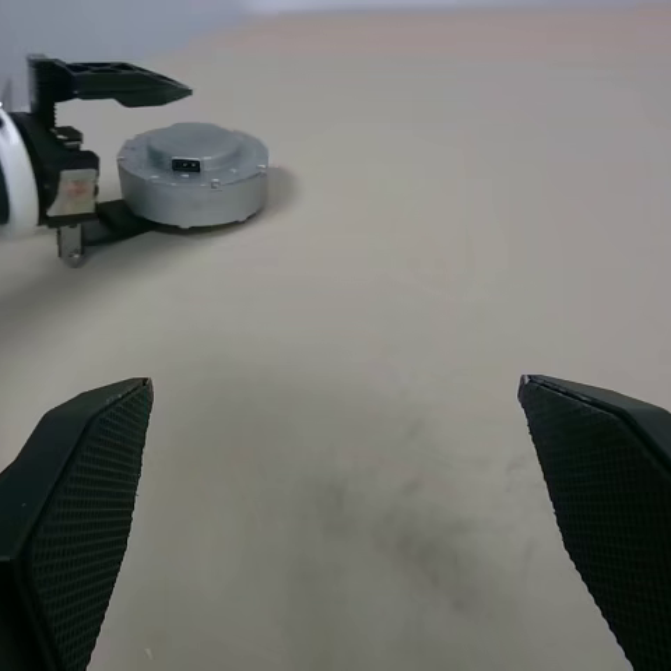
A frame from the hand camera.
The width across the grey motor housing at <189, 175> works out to 8.2 cm.
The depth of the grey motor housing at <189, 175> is 30.2 cm.
